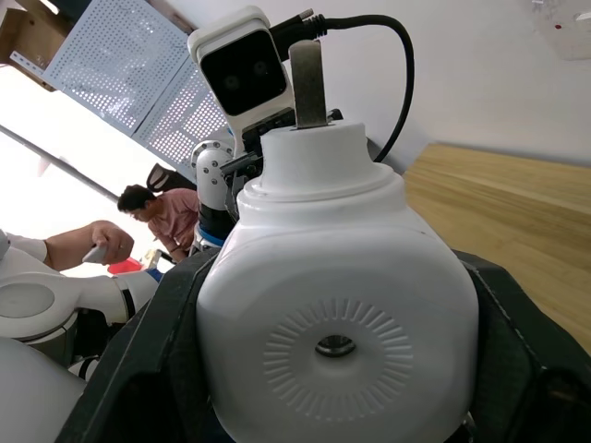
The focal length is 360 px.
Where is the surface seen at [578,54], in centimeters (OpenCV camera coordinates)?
(26.3, -15.6, 33.3)

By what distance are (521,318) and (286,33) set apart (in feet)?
0.63

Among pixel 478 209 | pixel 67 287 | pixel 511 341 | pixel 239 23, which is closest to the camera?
pixel 511 341

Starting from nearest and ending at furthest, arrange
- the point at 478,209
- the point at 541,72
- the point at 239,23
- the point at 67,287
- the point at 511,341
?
the point at 511,341 < the point at 239,23 < the point at 67,287 < the point at 541,72 < the point at 478,209

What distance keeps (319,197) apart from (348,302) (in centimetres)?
2.1

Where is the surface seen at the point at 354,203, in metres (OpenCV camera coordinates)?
(0.011, -0.003, 0.068)

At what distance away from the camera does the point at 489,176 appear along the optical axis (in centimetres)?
54.1

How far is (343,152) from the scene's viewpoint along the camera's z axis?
0.227 feet

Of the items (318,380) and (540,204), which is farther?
(540,204)

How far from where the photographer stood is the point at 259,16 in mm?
188

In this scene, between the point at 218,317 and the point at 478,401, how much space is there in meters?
0.06

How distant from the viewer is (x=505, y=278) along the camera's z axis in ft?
0.24

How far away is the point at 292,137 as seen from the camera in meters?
0.07

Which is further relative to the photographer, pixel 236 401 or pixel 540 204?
pixel 540 204

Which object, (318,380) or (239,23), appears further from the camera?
(239,23)

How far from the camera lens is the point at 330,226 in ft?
0.23

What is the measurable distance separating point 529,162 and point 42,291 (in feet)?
1.91

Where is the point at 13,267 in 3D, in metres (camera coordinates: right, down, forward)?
(-0.239, 0.039, 0.301)

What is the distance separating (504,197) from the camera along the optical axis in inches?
19.40

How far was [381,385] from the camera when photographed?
7.3 centimetres

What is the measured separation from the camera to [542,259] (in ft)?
1.29

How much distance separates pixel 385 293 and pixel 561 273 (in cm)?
39.9
